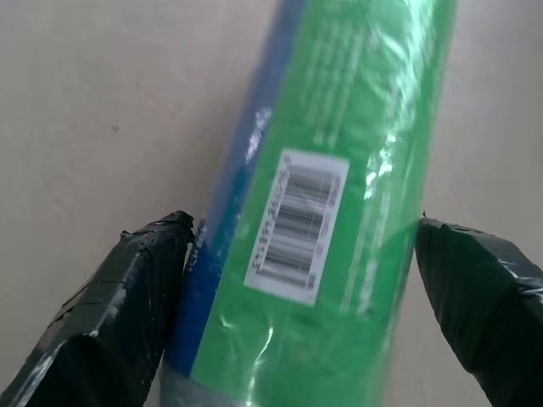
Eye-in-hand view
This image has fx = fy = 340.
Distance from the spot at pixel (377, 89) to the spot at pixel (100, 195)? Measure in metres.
0.098

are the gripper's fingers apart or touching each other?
they're apart, with the green and blue item between them.

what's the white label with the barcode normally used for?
it's normally scanned to identify the product, like at a checkout.

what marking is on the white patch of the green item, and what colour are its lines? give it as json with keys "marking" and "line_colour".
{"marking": "barcode", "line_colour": "black"}

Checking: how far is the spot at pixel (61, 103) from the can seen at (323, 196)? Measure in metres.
0.117

